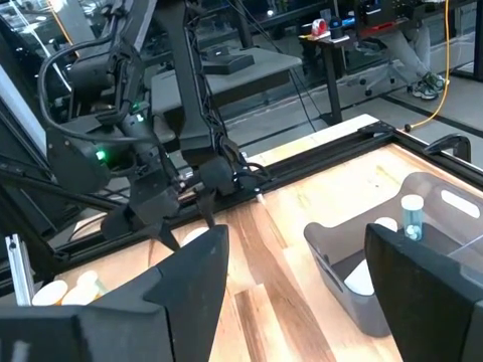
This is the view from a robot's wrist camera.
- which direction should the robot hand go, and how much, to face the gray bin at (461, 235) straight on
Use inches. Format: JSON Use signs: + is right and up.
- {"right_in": 9.0, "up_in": -6.1}
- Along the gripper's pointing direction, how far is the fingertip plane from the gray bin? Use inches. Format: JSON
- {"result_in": 10.4}
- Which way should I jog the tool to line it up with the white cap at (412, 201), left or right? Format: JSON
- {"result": "right"}
